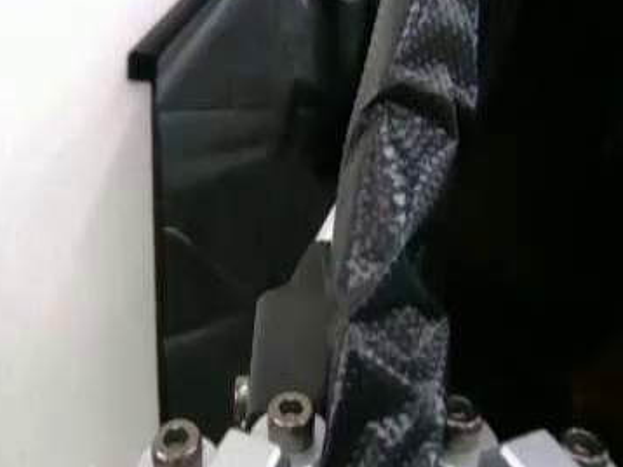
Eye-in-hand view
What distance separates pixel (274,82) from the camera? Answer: 16.6 in
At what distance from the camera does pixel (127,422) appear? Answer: 18.5 in
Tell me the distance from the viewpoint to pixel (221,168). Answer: 16.1 in
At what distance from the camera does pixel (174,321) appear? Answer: 16.0 in
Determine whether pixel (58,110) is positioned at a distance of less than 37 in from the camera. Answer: yes
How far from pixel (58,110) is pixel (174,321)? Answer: 5.7 in
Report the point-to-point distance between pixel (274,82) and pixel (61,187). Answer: 6.7 in
